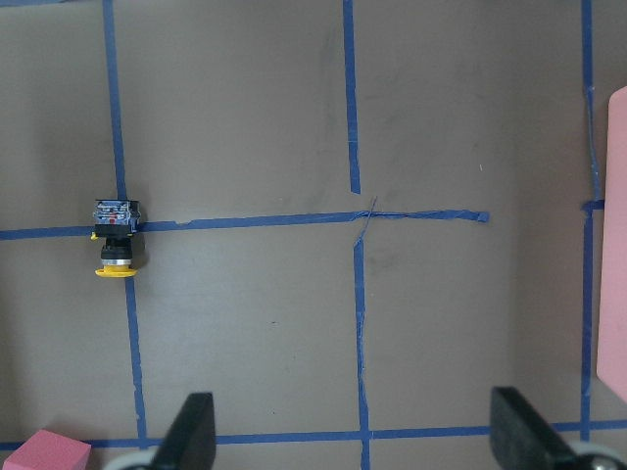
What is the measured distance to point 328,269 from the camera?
0.473 meters

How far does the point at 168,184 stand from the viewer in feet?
1.540

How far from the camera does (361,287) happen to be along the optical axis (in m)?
0.474

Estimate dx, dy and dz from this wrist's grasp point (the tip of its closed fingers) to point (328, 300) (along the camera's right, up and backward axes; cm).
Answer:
(0.2, -0.9, -31.6)

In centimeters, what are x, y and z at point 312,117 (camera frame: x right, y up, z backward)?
(-0.3, 12.0, -45.9)

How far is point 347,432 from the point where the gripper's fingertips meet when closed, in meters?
0.364

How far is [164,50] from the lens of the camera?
0.456m

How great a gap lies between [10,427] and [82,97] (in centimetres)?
36.9

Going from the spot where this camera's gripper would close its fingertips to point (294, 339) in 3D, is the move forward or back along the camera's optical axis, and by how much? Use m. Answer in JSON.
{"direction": "forward", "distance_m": 0.321}

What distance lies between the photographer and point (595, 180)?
0.458 metres

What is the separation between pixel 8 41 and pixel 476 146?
48.7 centimetres

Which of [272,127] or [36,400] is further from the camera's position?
[36,400]

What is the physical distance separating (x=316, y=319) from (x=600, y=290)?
29.5 cm

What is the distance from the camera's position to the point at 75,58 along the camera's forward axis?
45.9cm

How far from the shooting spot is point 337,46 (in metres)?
0.452

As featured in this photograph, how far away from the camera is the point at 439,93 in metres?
0.454

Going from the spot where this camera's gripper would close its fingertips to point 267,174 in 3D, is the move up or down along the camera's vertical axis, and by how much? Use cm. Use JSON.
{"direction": "up", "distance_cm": 12.1}

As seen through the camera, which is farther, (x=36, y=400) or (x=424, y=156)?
(x=36, y=400)

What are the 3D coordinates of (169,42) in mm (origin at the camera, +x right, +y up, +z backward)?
(-145, 195, -456)

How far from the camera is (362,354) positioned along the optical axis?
48.1 cm

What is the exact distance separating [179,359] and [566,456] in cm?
43.7

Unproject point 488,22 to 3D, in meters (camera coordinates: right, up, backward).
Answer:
(0.171, 0.211, -0.446)

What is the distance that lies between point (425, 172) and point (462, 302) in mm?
140

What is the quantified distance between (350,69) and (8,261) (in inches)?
16.18
